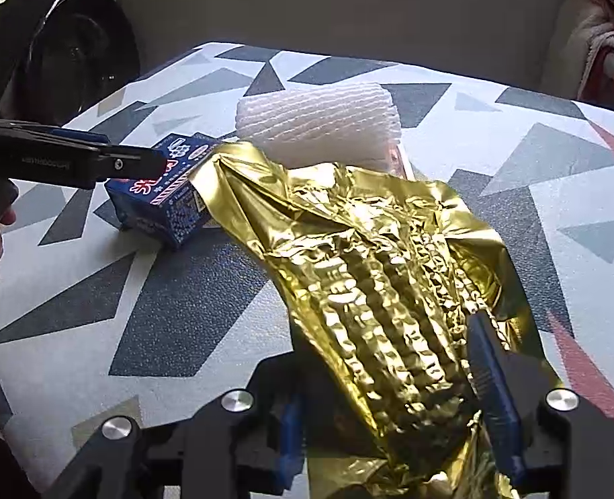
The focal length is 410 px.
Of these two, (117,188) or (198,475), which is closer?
(198,475)

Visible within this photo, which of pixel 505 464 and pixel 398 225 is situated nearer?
pixel 505 464

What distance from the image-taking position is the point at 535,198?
0.278 m

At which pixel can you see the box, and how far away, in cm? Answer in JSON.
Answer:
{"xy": [163, 202], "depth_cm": 27.1}

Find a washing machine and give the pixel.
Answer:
(62, 40)

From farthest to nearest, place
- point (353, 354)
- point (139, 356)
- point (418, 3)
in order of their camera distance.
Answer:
point (418, 3), point (139, 356), point (353, 354)

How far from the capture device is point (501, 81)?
3.624ft

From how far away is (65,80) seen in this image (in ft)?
3.009

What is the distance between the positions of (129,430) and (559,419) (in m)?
0.088

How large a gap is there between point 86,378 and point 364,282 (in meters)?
0.203

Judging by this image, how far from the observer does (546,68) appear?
98.9 cm

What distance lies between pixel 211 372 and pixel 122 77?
3.767 ft

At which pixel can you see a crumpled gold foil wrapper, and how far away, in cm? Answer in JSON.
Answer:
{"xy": [391, 289], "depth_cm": 11.4}

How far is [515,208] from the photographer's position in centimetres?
27.5

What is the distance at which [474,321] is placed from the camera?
0.106 metres

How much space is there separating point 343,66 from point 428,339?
504 millimetres

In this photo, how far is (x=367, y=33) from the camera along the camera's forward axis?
1.082m

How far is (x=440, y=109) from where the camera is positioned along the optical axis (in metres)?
0.405

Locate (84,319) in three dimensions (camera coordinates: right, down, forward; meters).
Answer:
(-0.159, 0.049, 0.258)

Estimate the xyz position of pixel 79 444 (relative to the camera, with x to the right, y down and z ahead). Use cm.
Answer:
(-13.4, 10.9, 19.0)
